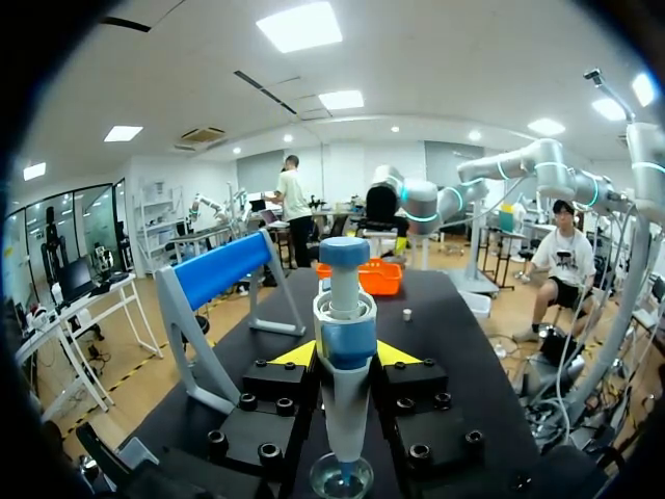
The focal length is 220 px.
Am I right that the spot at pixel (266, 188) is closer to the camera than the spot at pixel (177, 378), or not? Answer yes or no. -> no
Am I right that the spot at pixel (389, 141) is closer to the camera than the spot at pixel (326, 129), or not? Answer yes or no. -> no
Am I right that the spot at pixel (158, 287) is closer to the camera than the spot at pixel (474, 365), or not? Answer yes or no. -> yes
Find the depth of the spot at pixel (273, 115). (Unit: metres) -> 3.08 metres
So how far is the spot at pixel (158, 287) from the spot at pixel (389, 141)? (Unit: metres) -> 5.70 metres
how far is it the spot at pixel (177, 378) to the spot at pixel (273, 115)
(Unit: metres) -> 3.89 metres
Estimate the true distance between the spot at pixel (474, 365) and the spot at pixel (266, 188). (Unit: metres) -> 6.35 metres
